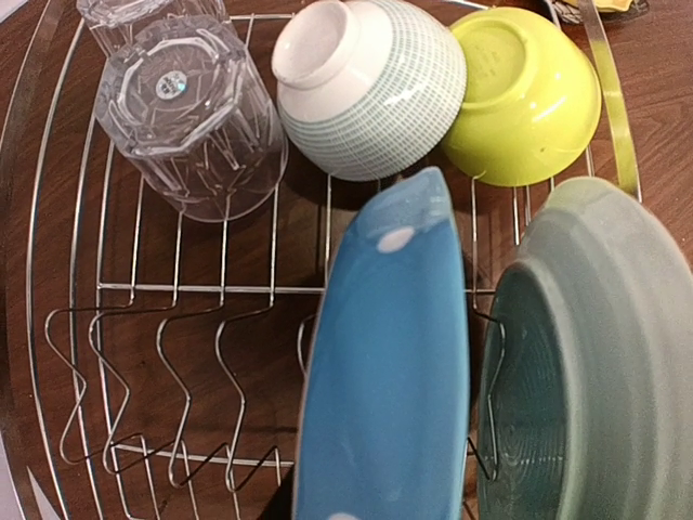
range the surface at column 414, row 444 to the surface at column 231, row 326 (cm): 19.8
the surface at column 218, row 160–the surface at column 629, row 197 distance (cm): 14.9
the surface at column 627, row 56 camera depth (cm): 27.0
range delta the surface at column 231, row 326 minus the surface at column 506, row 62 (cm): 7.6
